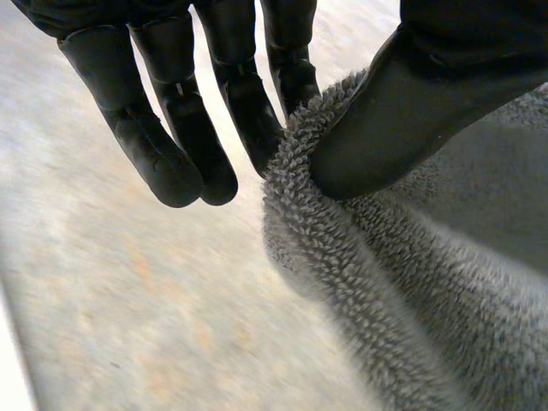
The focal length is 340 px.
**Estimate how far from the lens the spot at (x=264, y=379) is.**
approximately 20.2in

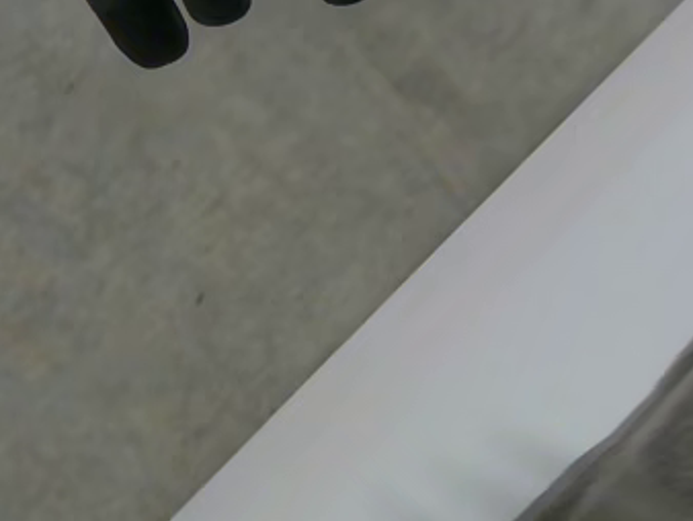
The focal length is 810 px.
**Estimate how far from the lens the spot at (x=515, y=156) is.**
approximately 26.4in

